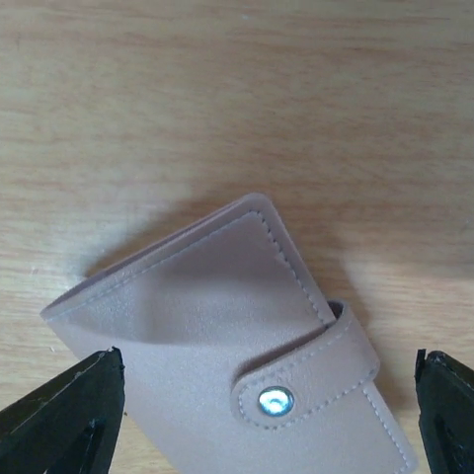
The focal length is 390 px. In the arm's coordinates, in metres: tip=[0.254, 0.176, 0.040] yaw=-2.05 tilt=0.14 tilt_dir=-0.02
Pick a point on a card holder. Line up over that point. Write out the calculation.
Card holder: at (219, 327)
Where the gripper would land: (272, 344)
Error right in the picture ~ -0.015 m
Error up in the picture ~ 0.005 m
Picture right, in the arm's axes = (cos(yaw), sin(yaw)) = (cos(-2.05), sin(-2.05)) = (-0.461, -0.887)
Picture up, in the arm's axes = (-sin(yaw), cos(yaw)) = (0.887, -0.461)
Move = error right * picture right + error up * picture up = -0.015 * (-0.461, -0.887) + 0.005 * (0.887, -0.461) = (0.011, 0.011) m
Target = tip + move = (0.254, 0.176) + (0.011, 0.011) = (0.265, 0.187) m
Length of the move = sqrt(0.011**2 + 0.011**2) = 0.016 m
Lined up already (within 0.02 m)? 0.016 < 0.02, so yes
